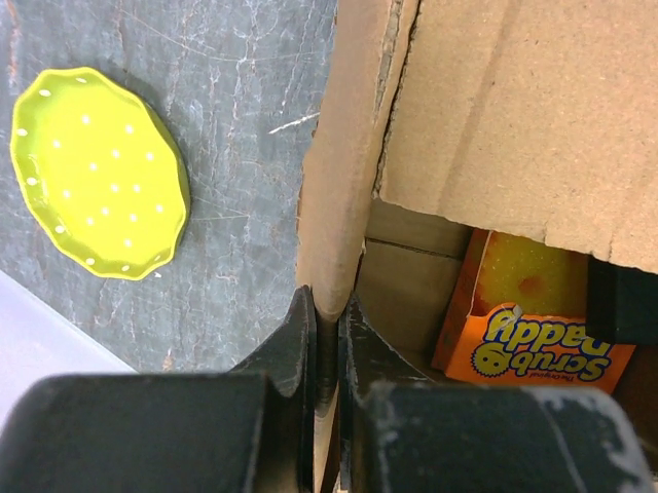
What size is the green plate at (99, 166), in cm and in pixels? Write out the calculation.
Actual size ≈ 19.0 cm
Edges: (35, 81), (164, 262)
Size in the image = √((164 − 35)² + (262 − 81)²) = 222 px
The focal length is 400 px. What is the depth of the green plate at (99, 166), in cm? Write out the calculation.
Distance from the camera = focal length × actual size / size in the image = 400 × 19.0 / 222 = 34.2 cm
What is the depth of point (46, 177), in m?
0.399
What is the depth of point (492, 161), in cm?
10.4
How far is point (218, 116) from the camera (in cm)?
33.2
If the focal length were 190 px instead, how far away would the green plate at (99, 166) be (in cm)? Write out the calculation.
Distance from the camera = focal length × actual size / size in the image = 190 × 19.0 / 222 = 16.3 cm
